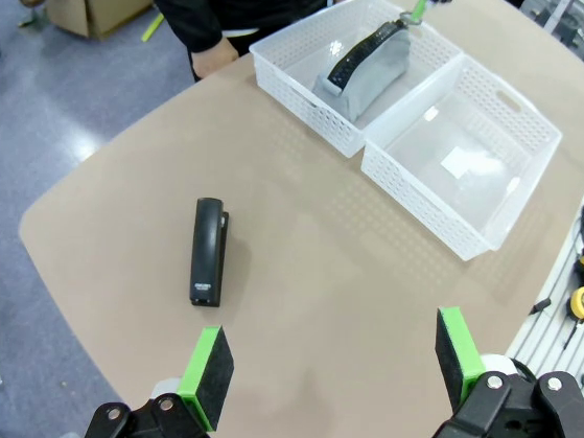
Which one's nearer, pixel column 344, row 160 or pixel column 380, row 345?
Answer: Pixel column 380, row 345
Along the viewing direction, how far away is pixel column 554, row 196?
Answer: 533 mm
I'd like the distance from the camera to pixel column 47, row 386.
Answer: 1129 mm
Pixel column 144, row 17 further away than pixel column 304, row 222? Reply YES or NO.
Answer: YES
dist pixel column 554, row 196 to pixel column 304, row 222?
Answer: 431 mm
How far would I have to move to get from pixel column 380, row 345 to pixel column 144, row 17 in a straight line?
Answer: 2343 mm
Can you tell how far pixel column 311, row 299 is from the camera?
Answer: 435 mm
Report the point-to-point distance between pixel column 344, row 160 and pixel column 47, row 386.
Answer: 1372 mm
